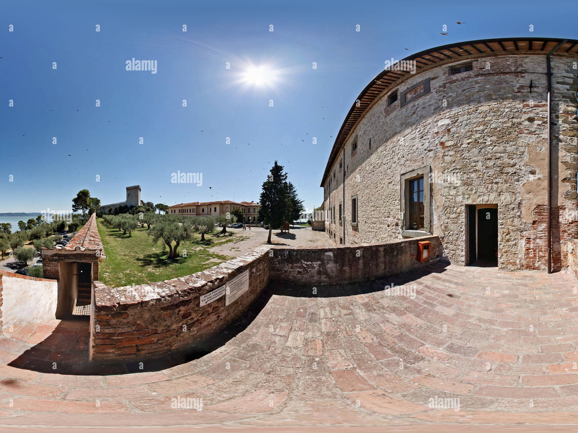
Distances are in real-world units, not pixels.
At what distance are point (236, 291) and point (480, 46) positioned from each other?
907 centimetres

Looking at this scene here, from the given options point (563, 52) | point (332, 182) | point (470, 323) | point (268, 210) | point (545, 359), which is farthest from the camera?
point (268, 210)

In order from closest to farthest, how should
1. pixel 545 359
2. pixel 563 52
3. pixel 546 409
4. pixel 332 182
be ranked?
pixel 546 409 < pixel 545 359 < pixel 563 52 < pixel 332 182

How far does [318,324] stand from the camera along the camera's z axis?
425 cm

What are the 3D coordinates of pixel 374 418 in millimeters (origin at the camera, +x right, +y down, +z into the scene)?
(896, 2037, 2566)

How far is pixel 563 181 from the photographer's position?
637 cm

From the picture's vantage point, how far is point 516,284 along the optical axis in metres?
5.65

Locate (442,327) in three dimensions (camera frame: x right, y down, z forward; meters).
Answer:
(2.57, 1.84, 4.07)

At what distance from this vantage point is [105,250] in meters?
21.7

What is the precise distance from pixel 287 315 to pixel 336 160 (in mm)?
20087

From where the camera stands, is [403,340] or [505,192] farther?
[505,192]

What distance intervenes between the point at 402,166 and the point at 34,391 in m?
10.1

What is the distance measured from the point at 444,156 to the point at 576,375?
6222 millimetres

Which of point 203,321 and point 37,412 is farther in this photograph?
point 203,321

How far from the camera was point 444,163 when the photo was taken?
757 cm

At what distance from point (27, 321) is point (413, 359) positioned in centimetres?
615

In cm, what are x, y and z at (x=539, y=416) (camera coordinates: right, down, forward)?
(256, 203, 239)

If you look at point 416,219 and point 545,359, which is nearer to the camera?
point 545,359

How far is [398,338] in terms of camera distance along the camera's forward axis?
3.85 meters

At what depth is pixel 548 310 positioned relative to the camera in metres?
4.43

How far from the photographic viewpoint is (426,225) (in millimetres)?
8187

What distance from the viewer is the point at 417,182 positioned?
895cm

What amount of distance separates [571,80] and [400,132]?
4.73 m
